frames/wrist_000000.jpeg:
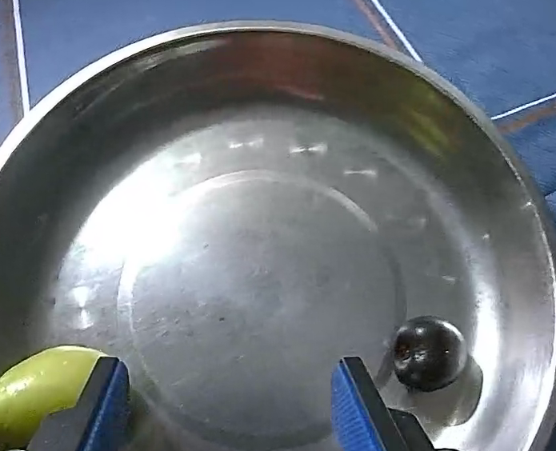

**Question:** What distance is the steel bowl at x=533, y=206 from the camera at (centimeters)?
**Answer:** About 17.7 cm.

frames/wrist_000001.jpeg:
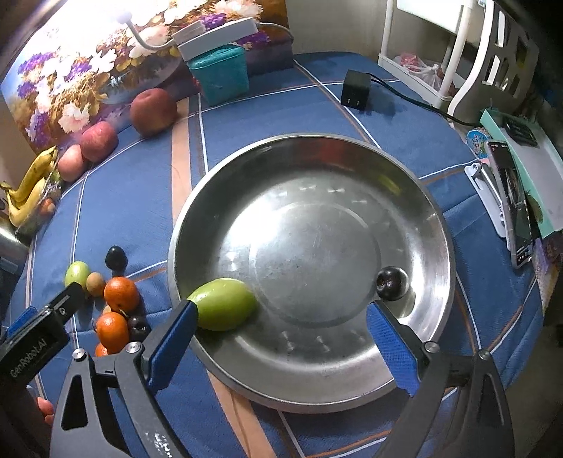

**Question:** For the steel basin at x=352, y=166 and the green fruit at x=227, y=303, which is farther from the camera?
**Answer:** The steel basin.

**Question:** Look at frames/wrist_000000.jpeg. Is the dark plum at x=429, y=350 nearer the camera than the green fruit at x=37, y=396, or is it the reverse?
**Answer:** The green fruit.

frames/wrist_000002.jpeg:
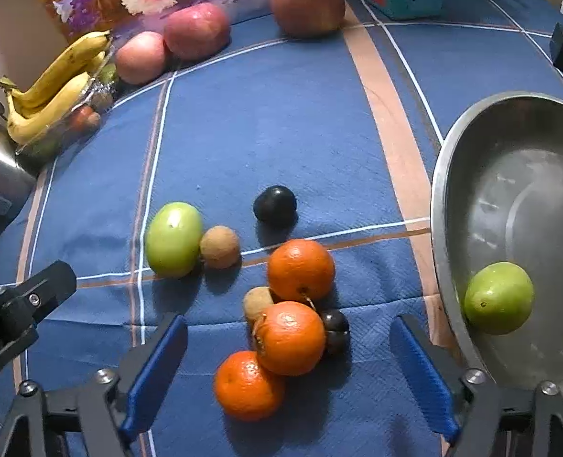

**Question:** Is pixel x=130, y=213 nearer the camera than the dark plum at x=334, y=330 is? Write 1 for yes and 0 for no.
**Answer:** 0

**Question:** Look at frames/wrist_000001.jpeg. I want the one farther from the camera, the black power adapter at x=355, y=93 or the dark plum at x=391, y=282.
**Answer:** The black power adapter.

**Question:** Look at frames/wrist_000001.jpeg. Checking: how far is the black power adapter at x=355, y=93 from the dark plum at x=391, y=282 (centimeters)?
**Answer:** About 24.6 cm.

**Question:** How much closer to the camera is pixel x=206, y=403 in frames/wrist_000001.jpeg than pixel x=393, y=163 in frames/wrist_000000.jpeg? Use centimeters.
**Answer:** 7.8 cm.

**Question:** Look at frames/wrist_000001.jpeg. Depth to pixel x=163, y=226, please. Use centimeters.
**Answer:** About 20.2 cm.

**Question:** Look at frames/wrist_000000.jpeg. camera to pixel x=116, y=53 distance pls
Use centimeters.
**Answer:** About 19.2 cm.

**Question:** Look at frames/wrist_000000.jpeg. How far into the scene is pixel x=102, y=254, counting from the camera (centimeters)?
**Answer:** About 19.2 cm.

